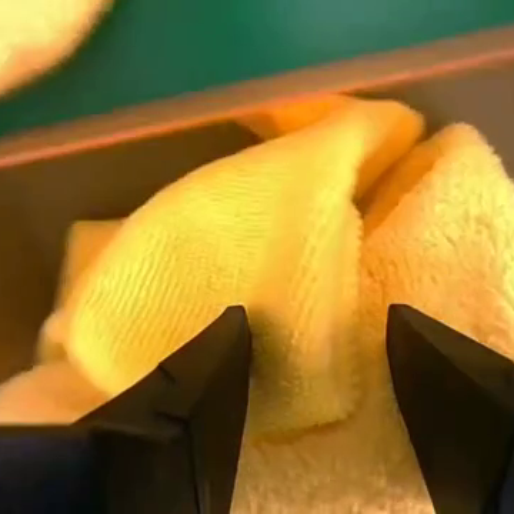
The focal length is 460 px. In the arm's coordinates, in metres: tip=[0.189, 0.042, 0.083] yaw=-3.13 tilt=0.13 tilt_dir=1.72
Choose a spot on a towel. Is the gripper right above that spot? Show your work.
Towel: at (254, 236)
Spot straight below the gripper: (315, 334)
Error right in the picture: about -0.014 m
Error up in the picture: about 0.020 m
Picture right, in the arm's axes = (cos(yaw), sin(yaw)) = (cos(-3.13), sin(-3.13)) = (-1.000, -0.012)
Picture up, in the arm's axes = (-sin(yaw), cos(yaw)) = (0.012, -1.000)
Move = error right * picture right + error up * picture up = -0.014 * (-1.000, -0.012) + 0.020 * (0.012, -1.000) = (0.014, -0.020) m
Goal = tip + move = (0.189, 0.042) + (0.014, -0.020) = (0.203, 0.022) m
Length of the move = sqrt(0.014^2 + (-0.020)^2) = 0.024 m
Lined up (within 0.02 m)? 0.024 >= 0.02, so no
